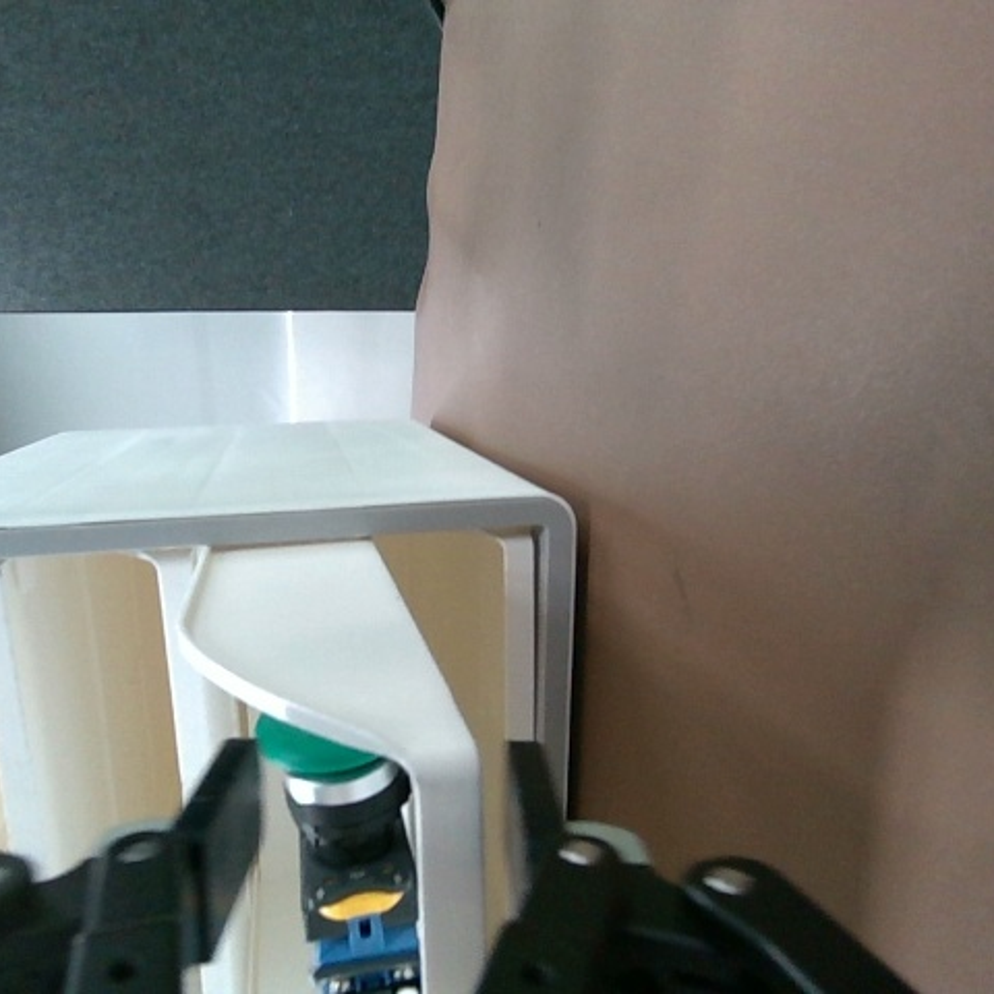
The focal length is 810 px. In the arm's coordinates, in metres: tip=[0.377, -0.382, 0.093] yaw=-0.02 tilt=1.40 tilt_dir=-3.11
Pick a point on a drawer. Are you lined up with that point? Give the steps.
Drawer: pixel (384, 707)
Going straight down, the gripper lands at: (812, 761)
Offset right in the picture: about -0.002 m
Offset up in the picture: about 0.021 m
Picture right, in the arm's axes = (cos(yaw), sin(yaw)) = (cos(-0.02), sin(-0.02)) = (1.000, -0.020)
Picture up, in the arm's axes = (-sin(yaw), cos(yaw)) = (0.020, 1.000)
Move = offset right * picture right + offset up * picture up = -0.002 * (1.000, -0.020) + 0.021 * (0.020, 1.000) = (-0.002, 0.021) m
New position = tip + move = (0.377, -0.382) + (-0.002, 0.021) = (0.375, -0.361) m
Length of the move = sqrt((-0.002)^2 + 0.021^2) = 0.021 m
Lined up (within 0.02 m)? 0.021 >= 0.02, so no
